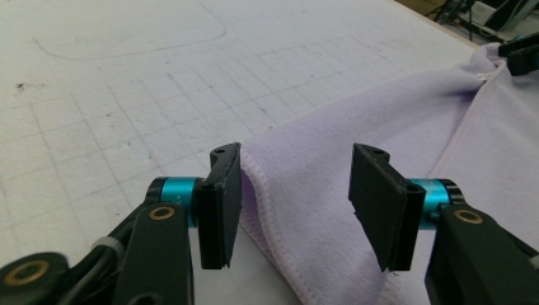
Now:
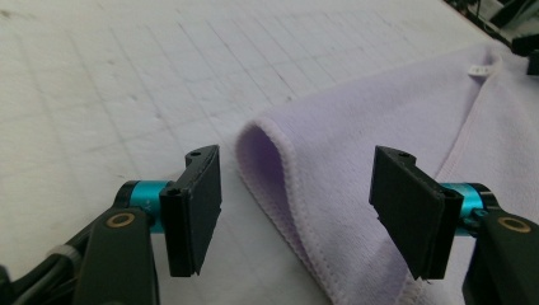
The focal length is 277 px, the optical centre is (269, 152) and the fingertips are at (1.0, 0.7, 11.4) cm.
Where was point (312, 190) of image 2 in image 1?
[288, 214]
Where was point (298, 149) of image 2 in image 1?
[271, 180]
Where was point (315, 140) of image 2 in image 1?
[291, 168]
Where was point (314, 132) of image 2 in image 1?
[291, 160]
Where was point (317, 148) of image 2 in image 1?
[292, 176]
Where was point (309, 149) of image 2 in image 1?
[283, 178]
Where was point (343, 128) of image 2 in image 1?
[326, 150]
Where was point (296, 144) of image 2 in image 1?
[270, 175]
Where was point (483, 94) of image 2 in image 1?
[477, 102]
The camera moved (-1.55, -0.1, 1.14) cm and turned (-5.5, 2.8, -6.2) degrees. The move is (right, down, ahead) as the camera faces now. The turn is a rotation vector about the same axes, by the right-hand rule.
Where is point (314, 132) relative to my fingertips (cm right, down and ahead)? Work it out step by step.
Same point in image 1: (291, 160)
Lens distortion: small
Without the rotation = (291, 160) rotated by (5.5, -2.8, 6.2) degrees = (278, 135)
Shift in x = 278 - 314 = -36 px
Pixels from centre = 278 - 269 = 9 px
Depth = (focal length · move right - pixels from centre · move ahead) / shift = (277 · (-1.55) - 9 · 1.14) / (-36) = (-429.35 - 10.26) / (-36) = -439.61 / (-36) = 12.2 cm
Right of the camera = (x - centre x) · depth / focal length = (314 - 269) · 12.2 / 277 = 2.0 cm
Down from the camera = (y - centre y) · depth / focal length = (132 - 152) · 12.2 / 277 = -0.9 cm
Offset = (right, down, depth) - fingertips = (2.0, -0.9, 12.2) - (1.0, 0.7, 11.4) = (1.0, -1.6, 0.8) cm
Between the fingers? maybe
